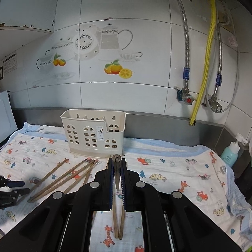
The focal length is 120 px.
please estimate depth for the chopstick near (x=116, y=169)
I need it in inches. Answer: Approx. 4.7 inches
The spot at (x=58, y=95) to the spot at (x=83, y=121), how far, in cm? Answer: Approx. 25.7 centimetres
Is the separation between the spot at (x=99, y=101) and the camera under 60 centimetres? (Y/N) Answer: Y
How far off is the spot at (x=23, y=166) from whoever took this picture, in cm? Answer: Approx. 28.5 centimetres
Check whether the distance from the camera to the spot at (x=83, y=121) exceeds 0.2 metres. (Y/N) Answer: Y
